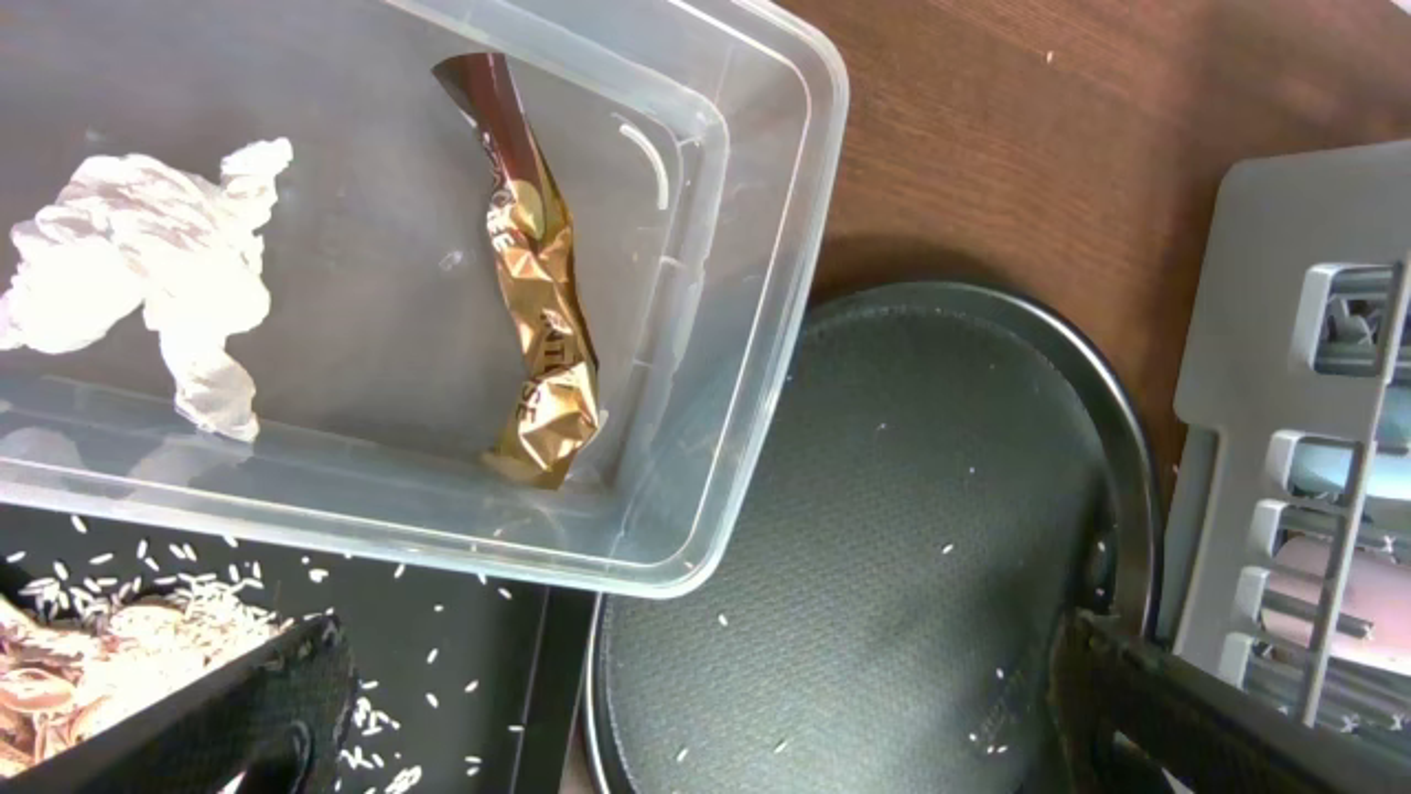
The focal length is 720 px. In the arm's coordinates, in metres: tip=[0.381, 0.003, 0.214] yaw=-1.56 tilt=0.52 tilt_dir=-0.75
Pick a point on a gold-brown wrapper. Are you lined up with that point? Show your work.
Gold-brown wrapper: at (552, 428)
Going straight down, the gripper lands at: (516, 443)
Error right in the picture ≈ 0.013 m
Error up in the picture ≈ 0.006 m
Picture right, in the arm's axes = (cos(yaw), sin(yaw)) = (cos(-1.56), sin(-1.56)) = (0.011, -1.000)
Picture up, in the arm's axes = (-sin(yaw), cos(yaw)) = (1.000, 0.011)
Move = error right * picture right + error up * picture up = 0.013 * (0.011, -1.000) + 0.006 * (1.000, 0.011) = (0.006, -0.013) m
New position = tip + move = (0.381, 0.003) + (0.006, -0.013) = (0.387, -0.010) m
Length of the move = sqrt(0.006^2 + (-0.013)^2) = 0.014 m
Lined up (within 0.02 m)? 0.014 < 0.02, so yes
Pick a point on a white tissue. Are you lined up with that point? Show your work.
White tissue: at (144, 241)
Going straight down, the gripper lands at: (516, 443)
Error right in the picture ≈ -0.109 m
Error up in the picture ≈ 0.069 m
Picture right, in the arm's axes = (cos(yaw), sin(yaw)) = (cos(-1.56), sin(-1.56)) = (0.011, -1.000)
Picture up, in the arm's axes = (-sin(yaw), cos(yaw)) = (1.000, 0.011)
Move = error right * picture right + error up * picture up = -0.109 * (0.011, -1.000) + 0.069 * (1.000, 0.011) = (0.068, 0.110) m
New position = tip + move = (0.381, 0.003) + (0.068, 0.110) = (0.449, 0.113) m
Length of the move = sqrt(0.068^2 + 0.110^2) = 0.129 m
Lined up (within 0.02 m)? 0.129 >= 0.02, so no
